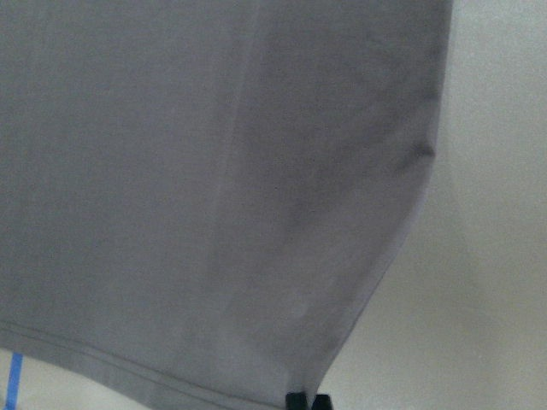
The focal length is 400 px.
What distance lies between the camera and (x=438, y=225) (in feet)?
0.73

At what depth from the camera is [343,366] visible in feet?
0.77

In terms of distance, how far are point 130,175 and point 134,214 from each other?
27 millimetres

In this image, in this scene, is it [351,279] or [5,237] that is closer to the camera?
[351,279]

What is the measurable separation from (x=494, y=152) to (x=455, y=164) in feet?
0.07

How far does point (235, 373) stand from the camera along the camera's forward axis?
9.19 inches

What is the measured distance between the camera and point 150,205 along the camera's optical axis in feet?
0.88

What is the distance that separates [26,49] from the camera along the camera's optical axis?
29.7cm

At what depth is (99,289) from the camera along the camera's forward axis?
0.904 ft

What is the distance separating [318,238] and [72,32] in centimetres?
23.1

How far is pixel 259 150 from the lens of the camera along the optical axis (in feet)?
0.81

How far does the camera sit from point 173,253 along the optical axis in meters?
0.26

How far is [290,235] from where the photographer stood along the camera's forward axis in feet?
0.79

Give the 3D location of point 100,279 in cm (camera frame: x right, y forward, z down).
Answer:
(-12.2, 27.6, 5.3)

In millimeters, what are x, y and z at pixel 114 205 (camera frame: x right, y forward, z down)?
(-111, 274, 1)

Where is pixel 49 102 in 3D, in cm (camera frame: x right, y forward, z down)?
(-16.5, 28.9, -7.4)

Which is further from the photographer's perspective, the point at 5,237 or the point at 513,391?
the point at 5,237

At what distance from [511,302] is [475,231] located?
42 mm

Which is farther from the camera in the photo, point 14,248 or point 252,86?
point 14,248

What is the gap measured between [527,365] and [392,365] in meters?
0.07

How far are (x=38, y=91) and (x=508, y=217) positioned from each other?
12.82 inches
